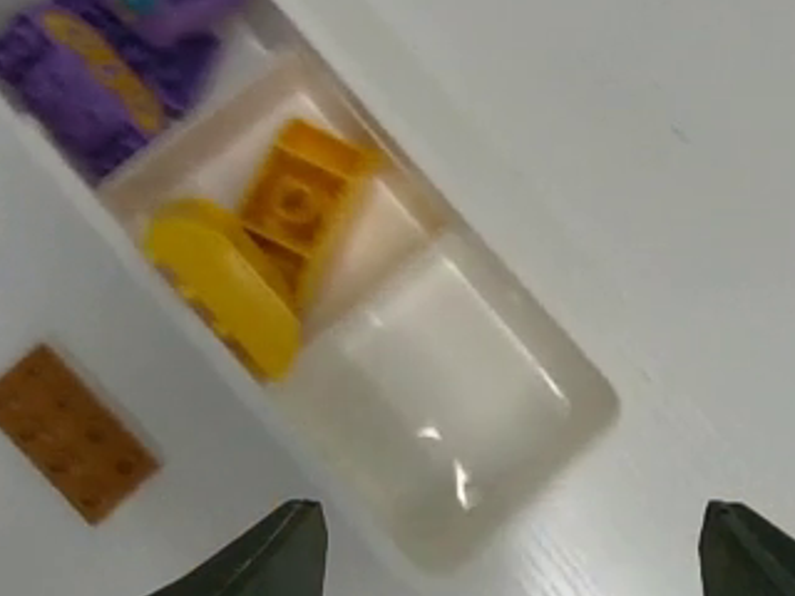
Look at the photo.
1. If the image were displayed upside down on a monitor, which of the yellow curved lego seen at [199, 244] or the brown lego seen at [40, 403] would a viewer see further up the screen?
the brown lego
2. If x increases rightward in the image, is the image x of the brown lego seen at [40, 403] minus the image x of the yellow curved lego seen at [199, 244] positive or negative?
negative
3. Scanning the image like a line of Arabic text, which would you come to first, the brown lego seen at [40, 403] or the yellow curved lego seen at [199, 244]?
the yellow curved lego
